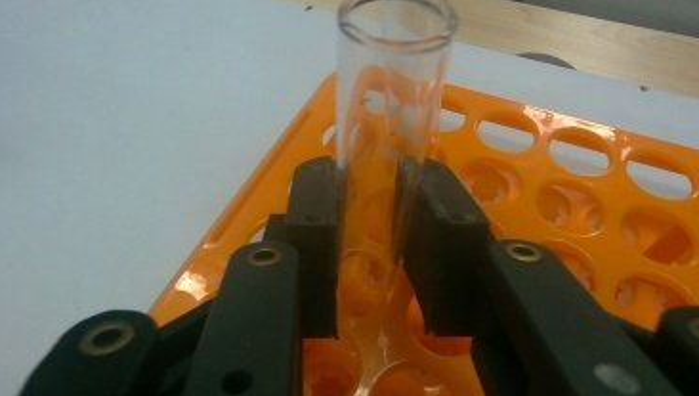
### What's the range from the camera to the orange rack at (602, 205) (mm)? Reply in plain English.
I'd estimate 119 mm.

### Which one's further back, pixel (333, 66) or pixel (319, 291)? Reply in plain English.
I'd go with pixel (333, 66).

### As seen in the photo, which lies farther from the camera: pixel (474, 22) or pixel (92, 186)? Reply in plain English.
Pixel (474, 22), it's more distant.

